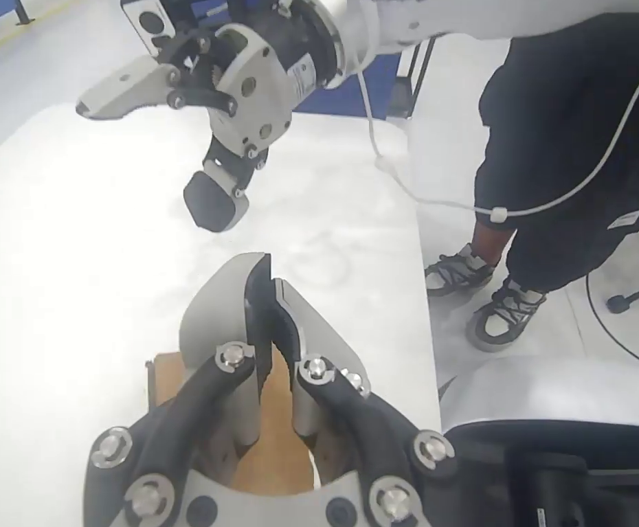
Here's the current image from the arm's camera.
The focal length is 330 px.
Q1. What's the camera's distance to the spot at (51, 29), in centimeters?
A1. approximately 252.1 cm

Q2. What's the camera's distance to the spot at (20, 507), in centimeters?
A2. approximately 17.8 cm

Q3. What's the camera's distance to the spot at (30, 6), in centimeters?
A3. approximately 259.9 cm

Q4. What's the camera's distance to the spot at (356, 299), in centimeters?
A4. approximately 31.4 cm

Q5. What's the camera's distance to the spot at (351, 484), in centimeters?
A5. approximately 6.0 cm

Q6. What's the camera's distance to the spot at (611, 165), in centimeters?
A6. approximately 58.6 cm

